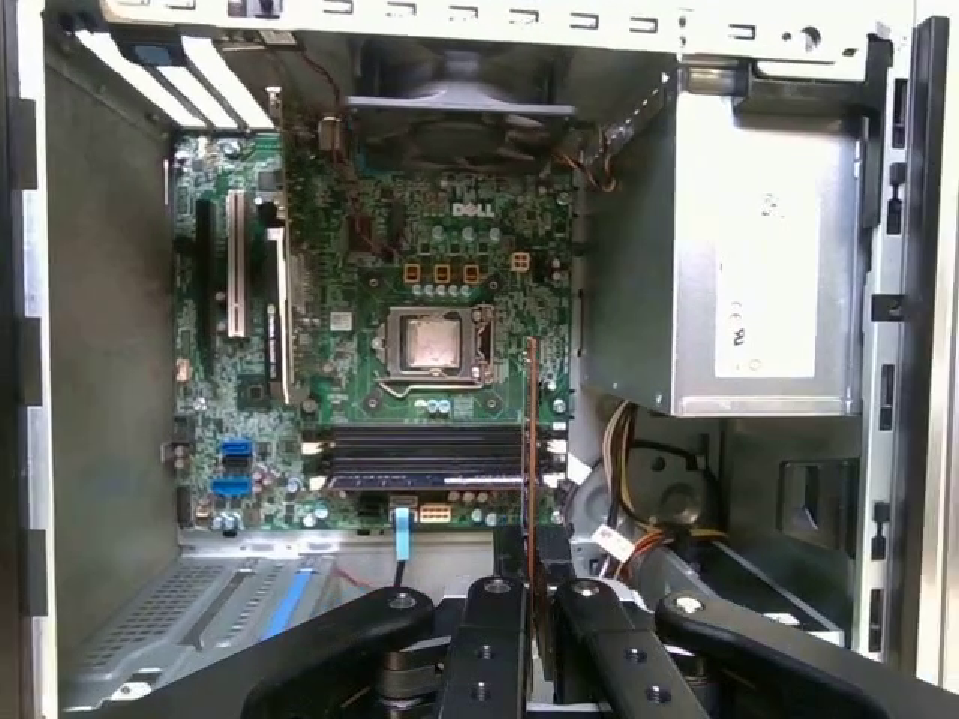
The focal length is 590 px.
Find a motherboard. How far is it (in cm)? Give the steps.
Position in the image: (361, 307)
Edges: (176, 326), (569, 332)
Apparent size = sqrt((569 - 176)^2 + (332 - 326)^2) = 393 px
Physical size ≈ 24.3 cm
Distance = focal length * physical size / apparent size = 590 * 24.3 / 393 = 36.5 cm
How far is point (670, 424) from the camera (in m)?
0.40
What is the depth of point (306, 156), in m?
0.33
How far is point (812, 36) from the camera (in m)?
0.22
